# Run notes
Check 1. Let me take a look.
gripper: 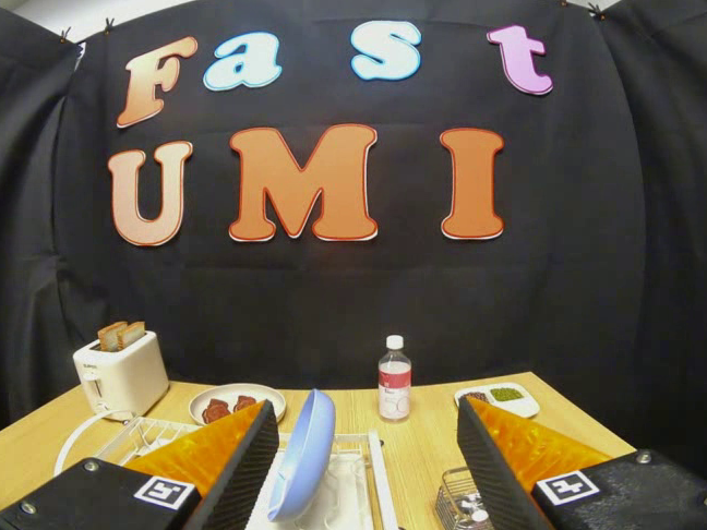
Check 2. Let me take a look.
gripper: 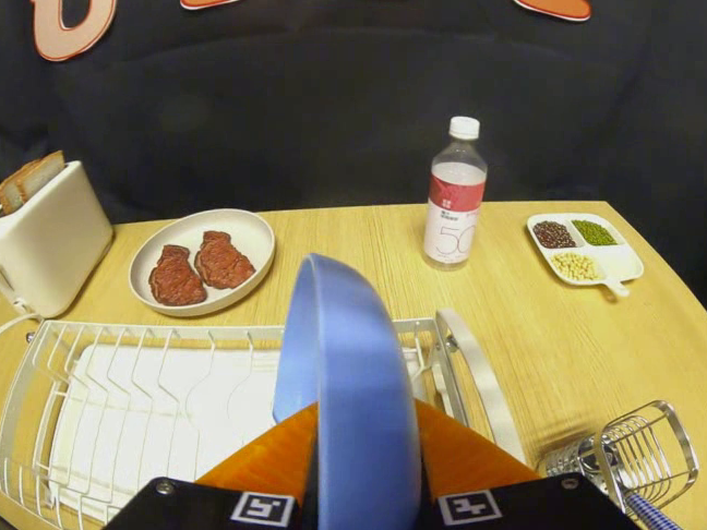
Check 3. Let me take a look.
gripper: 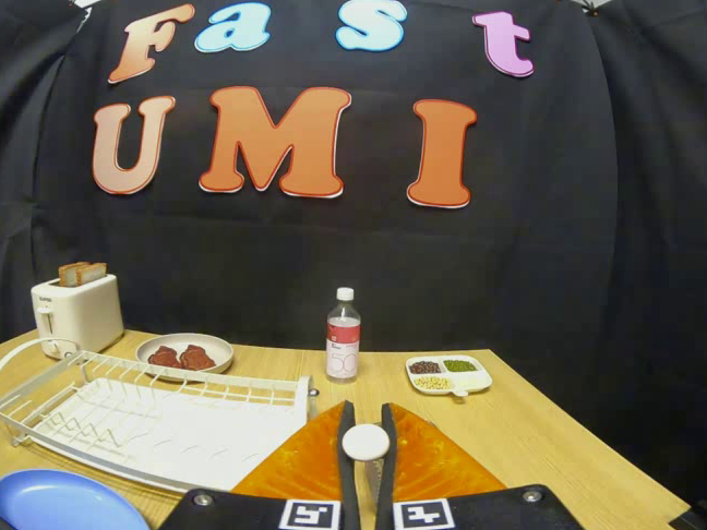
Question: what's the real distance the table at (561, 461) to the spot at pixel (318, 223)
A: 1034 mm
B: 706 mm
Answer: B

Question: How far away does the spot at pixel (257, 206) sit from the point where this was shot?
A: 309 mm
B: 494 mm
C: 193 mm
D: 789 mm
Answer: D

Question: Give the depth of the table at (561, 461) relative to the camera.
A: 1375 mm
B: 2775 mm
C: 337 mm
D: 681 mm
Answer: C

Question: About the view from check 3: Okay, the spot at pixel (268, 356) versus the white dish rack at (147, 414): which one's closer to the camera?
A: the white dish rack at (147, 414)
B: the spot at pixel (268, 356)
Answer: A

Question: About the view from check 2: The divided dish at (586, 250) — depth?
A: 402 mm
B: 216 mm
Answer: A

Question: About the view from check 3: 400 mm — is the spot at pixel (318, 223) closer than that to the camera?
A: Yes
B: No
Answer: B

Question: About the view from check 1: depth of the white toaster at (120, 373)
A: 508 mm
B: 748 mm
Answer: A

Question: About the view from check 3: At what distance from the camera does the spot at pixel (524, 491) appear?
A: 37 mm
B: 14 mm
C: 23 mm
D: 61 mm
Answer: D

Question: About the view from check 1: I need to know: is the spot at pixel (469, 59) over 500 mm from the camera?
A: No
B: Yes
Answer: B

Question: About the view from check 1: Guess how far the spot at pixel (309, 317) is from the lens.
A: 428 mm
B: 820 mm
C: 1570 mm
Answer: B

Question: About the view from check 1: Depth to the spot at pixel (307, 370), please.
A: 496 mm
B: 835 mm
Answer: B

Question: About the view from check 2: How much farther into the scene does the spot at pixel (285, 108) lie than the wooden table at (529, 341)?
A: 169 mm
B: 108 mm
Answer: A

